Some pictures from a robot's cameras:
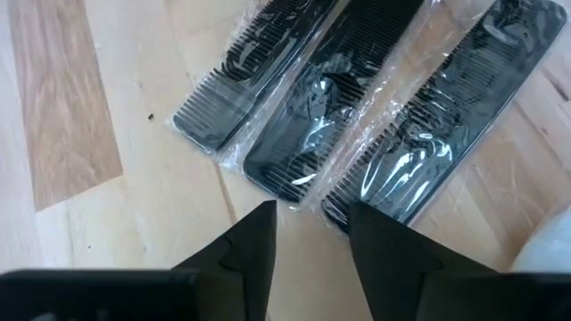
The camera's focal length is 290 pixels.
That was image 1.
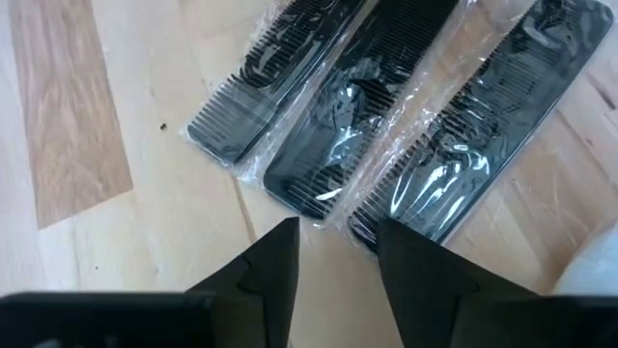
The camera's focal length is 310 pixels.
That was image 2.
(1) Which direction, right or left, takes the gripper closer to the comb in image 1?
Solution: right
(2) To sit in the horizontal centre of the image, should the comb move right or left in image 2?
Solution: left
